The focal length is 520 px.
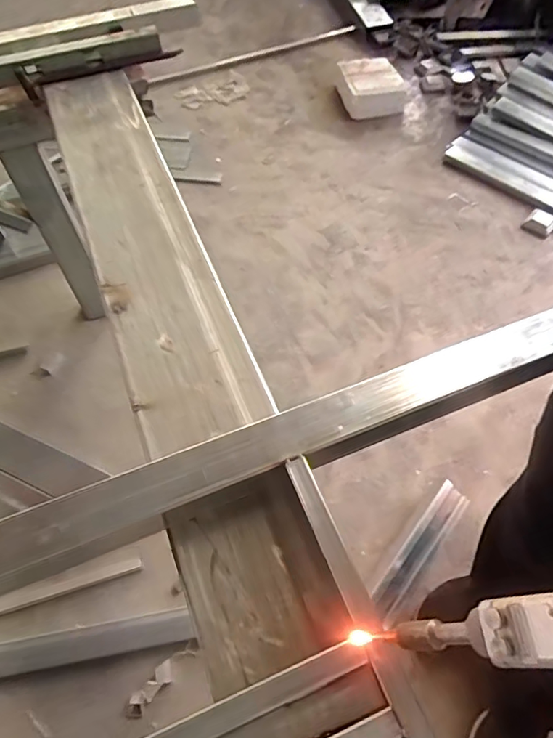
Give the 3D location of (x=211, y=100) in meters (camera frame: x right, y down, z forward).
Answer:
(-0.279, -1.151, 2.241)

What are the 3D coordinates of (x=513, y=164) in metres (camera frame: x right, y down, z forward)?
(0.839, -0.723, 1.849)

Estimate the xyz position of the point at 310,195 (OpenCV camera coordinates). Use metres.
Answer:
(0.122, -0.615, 1.855)

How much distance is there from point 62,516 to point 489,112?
2082 mm

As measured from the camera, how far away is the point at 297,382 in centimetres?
140.0

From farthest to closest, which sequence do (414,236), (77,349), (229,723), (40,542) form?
(414,236) → (77,349) → (40,542) → (229,723)

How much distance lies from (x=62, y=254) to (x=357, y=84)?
1366 millimetres

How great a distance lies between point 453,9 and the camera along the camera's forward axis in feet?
7.55

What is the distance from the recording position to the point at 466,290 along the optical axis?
5.194 ft

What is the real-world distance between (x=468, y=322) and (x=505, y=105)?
0.99 m

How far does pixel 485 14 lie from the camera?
2.35 m

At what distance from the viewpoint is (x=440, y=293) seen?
1578 mm

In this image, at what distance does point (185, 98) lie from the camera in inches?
88.44

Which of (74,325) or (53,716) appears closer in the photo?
(53,716)

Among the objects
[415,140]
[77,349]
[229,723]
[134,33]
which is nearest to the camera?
[229,723]

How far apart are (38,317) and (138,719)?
3.666 feet

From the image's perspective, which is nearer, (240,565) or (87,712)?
(240,565)

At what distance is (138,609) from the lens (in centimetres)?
110.2

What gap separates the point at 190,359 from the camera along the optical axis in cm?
60.5

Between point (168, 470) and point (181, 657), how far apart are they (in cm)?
76.3

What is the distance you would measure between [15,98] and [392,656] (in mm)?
1319

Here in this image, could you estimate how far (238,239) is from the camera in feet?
5.71
